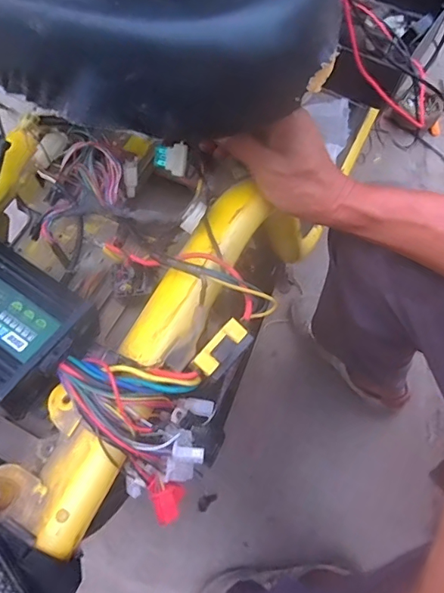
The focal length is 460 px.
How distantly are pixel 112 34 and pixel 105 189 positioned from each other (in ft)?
0.505

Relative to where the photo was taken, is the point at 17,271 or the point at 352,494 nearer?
the point at 17,271

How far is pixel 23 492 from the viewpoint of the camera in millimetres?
291

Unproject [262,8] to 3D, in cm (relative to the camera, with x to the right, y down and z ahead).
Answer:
(2.5, -17.3, 25.9)

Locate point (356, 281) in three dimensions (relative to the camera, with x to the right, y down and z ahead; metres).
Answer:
(0.141, -0.017, 0.479)

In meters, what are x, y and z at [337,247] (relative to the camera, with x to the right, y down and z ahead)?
(0.119, -0.052, 0.469)

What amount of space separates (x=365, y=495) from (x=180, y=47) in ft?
2.589

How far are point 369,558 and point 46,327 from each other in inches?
27.66

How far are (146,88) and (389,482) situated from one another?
78.3 cm

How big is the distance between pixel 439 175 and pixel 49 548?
1.028 m

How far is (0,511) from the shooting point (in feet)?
0.936

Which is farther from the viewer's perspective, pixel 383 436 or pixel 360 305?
pixel 383 436

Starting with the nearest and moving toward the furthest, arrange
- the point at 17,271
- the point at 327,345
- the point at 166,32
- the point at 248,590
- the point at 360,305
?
the point at 166,32, the point at 17,271, the point at 360,305, the point at 248,590, the point at 327,345

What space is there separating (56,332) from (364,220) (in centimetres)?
26.0

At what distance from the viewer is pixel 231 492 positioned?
82.8 centimetres

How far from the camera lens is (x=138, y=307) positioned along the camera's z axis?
0.393m

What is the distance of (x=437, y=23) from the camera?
0.692m

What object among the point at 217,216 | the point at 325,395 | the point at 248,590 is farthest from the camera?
the point at 325,395

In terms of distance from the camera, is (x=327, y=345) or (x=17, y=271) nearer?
(x=17, y=271)

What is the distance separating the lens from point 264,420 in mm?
874

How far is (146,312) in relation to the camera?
0.343 meters

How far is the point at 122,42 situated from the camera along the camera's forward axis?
9.57 inches

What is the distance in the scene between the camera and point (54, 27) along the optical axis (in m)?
0.250
